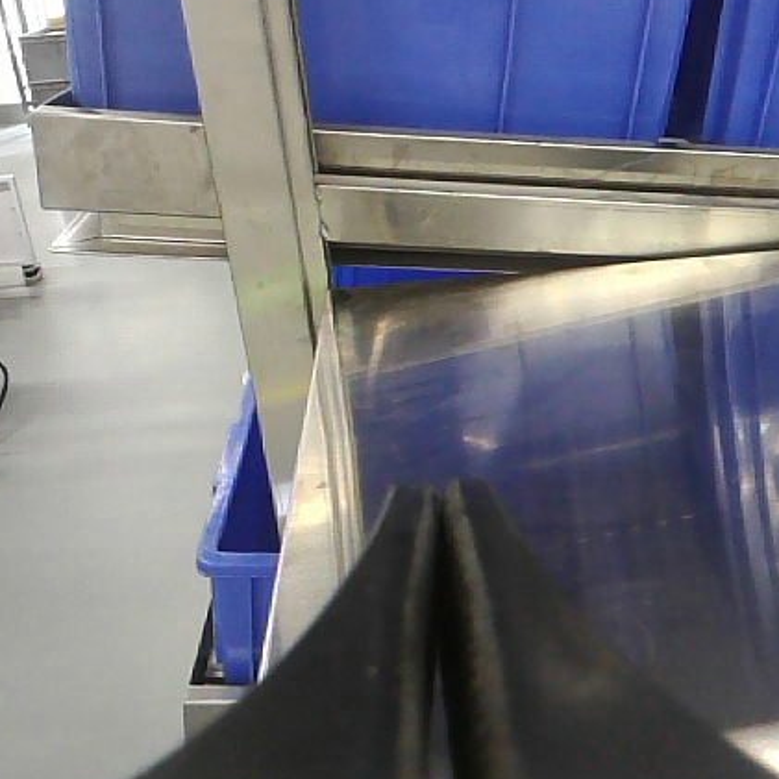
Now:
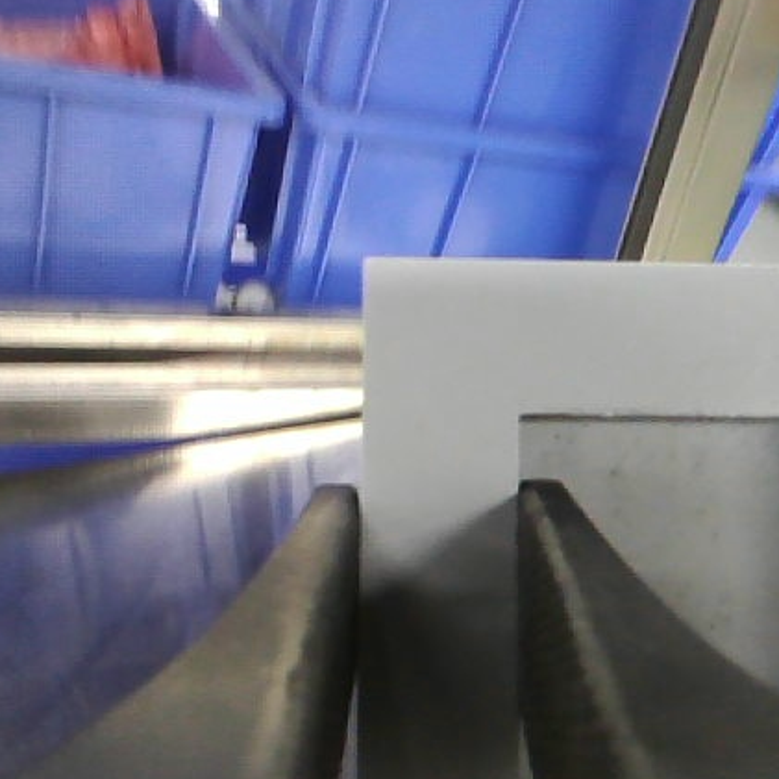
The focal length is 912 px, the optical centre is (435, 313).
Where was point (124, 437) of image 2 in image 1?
[578, 254]
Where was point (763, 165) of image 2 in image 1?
out of view
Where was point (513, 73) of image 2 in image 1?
out of view
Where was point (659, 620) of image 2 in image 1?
on the gripper
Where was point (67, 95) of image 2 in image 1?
out of view
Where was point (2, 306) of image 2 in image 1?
[475, 134]
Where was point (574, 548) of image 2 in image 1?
on the gripper
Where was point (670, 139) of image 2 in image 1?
out of view
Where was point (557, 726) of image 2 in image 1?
on the gripper
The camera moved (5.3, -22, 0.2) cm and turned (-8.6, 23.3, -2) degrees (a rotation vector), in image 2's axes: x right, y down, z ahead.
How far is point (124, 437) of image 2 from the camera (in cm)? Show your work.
In image 1: (578, 254)
Lens distortion: small
Without the rotation = (578, 254) rotated by (8.6, -23.3, 2) degrees = (204, 108)
Disparity in y = 108 - 437 = -329 px
Pixels from centre = 108 - 313 = -205 px
Depth = (focal length × move down - pixels from centre × move ahead) / disparity = (912 × (-22) - (-205) × 0.2) / (-329) = (-20064 - (-41)) / (-329) = -20023 / (-329) = 60.9 cm
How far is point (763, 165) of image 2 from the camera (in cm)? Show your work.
In image 1: out of view, so can't triangulate
Estimated depth ≈ 83.3 cm
